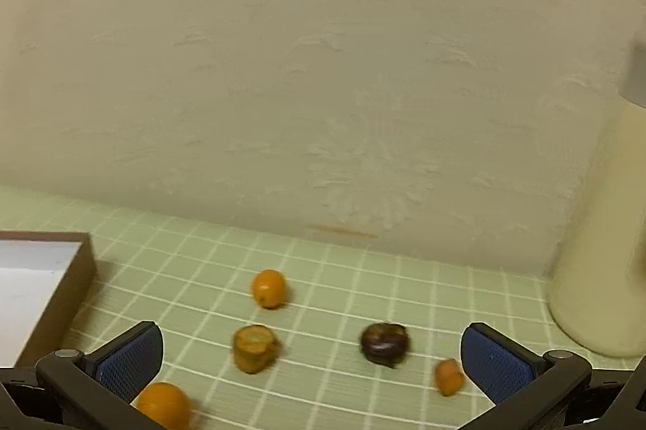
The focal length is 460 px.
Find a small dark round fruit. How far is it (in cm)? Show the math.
Location: (386, 343)
Edges: (360, 338), (409, 348)
Span in the image = sqrt((409 - 360)^2 + (348 - 338)^2) = 50 px
Physical span ≈ 3.8 cm
Depth = focal length * physical span / span in the image = 460 * 3.8 / 50 = 35.0 cm
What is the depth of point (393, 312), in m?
0.40
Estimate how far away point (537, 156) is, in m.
0.42
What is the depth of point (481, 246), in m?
0.48
